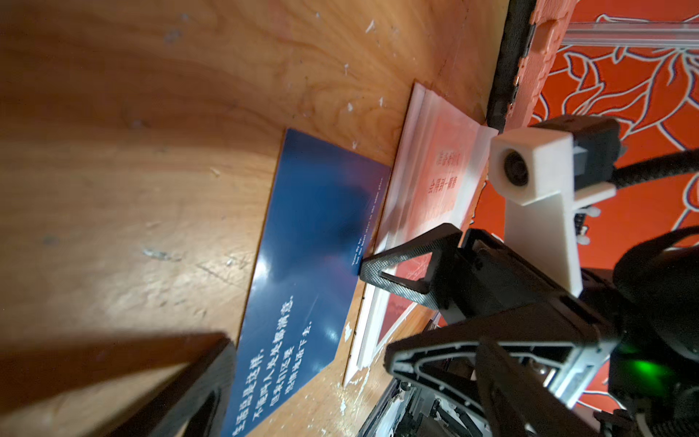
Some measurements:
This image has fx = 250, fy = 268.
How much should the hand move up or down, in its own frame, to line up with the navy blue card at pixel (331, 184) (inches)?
up: 1.8 inches
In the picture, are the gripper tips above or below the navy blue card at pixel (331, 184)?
below
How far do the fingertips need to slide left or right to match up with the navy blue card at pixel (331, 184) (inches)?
left: 0.4 inches
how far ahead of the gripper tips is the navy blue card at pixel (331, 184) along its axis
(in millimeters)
46 millimeters
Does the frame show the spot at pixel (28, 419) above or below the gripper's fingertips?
below
